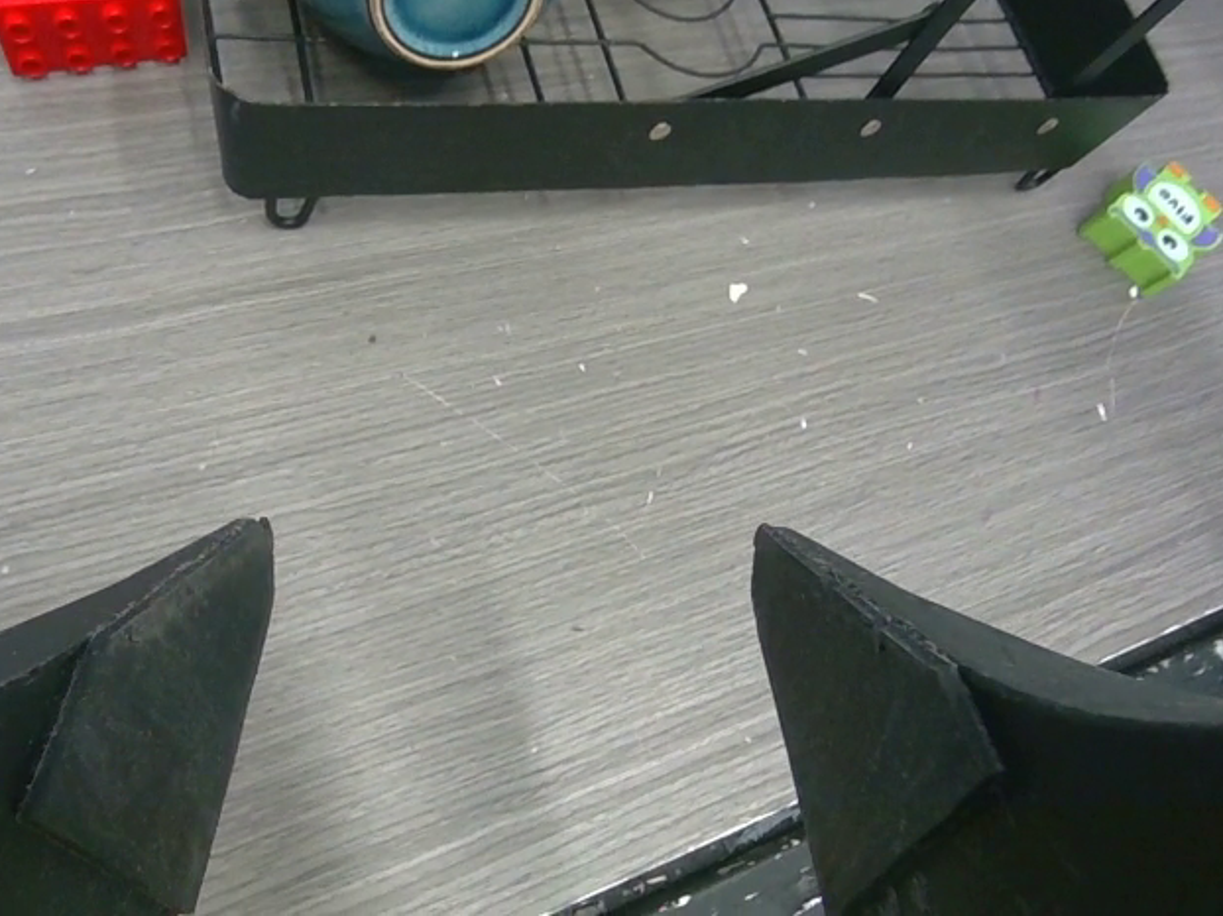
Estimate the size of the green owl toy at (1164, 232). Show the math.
Actual span ≈ 5.2 cm
Endpoints: (1115, 185), (1193, 260)
Span in the image = √((1193 − 1115)² + (260 − 185)²) = 108 px
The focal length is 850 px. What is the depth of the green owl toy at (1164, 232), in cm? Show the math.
Depth = focal length × actual span / span in the image = 850 × 5.2 / 108 = 40.9 cm
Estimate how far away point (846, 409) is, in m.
0.352
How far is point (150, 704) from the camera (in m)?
0.100
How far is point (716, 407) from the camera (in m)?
0.337
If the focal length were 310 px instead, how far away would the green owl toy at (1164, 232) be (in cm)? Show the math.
Depth = focal length × actual span / span in the image = 310 × 5.2 / 108 = 14.9 cm
